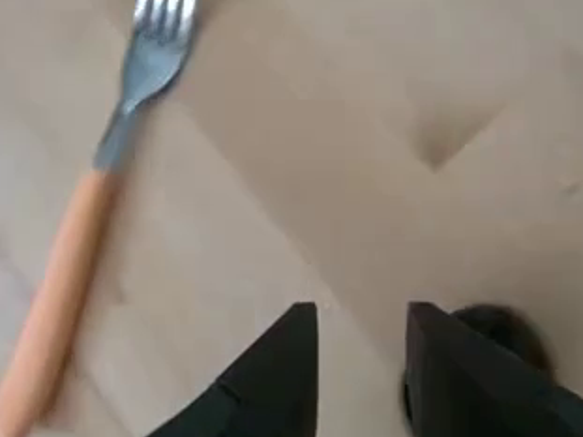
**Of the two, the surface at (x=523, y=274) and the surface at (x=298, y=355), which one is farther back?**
surface at (x=523, y=274)

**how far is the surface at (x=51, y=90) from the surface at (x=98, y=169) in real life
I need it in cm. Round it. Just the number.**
4

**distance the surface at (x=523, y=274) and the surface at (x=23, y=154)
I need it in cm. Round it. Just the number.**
20

